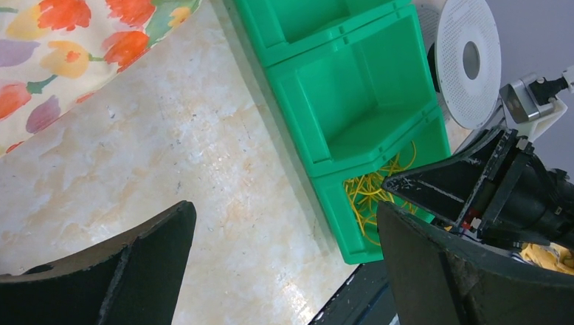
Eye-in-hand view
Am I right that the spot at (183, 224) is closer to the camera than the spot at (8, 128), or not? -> Yes.
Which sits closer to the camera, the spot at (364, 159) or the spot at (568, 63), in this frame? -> spot at (364, 159)
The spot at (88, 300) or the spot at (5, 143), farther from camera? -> spot at (5, 143)
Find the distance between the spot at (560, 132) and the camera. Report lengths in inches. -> 25.1
